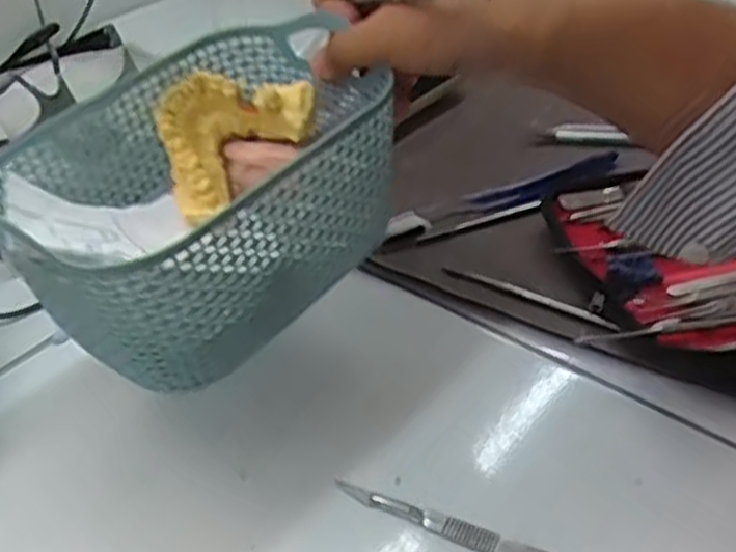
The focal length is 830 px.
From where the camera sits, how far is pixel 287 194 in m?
0.321

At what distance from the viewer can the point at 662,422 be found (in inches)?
15.73

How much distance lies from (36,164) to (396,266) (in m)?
0.207

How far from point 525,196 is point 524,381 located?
5.13 inches

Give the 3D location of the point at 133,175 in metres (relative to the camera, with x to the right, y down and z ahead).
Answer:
(-0.112, -0.048, 0.396)

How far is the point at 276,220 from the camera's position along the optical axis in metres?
0.323

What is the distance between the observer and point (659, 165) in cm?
33.5

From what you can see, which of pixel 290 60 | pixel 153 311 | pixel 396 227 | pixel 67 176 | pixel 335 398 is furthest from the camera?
pixel 396 227

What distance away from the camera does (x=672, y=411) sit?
1.318 ft

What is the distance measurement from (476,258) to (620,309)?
0.305 ft

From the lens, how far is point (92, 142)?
37.6cm

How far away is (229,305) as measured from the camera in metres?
0.323

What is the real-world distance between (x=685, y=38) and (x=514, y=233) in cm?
19.0

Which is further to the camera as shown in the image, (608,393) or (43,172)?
(608,393)

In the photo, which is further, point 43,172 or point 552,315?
point 552,315

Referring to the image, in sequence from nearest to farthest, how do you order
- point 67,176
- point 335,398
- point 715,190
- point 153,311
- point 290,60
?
point 153,311 → point 715,190 → point 67,176 → point 290,60 → point 335,398

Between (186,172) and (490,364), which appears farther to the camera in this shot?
(490,364)

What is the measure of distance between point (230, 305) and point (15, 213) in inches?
3.68

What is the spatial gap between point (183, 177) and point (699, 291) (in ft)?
0.913

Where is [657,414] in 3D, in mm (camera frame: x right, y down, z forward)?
(140, 67, 403)

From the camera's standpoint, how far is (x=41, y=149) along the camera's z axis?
35.7 centimetres

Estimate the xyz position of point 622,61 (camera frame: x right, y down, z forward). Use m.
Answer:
(0.101, -0.085, 0.333)

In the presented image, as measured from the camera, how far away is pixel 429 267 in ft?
1.576
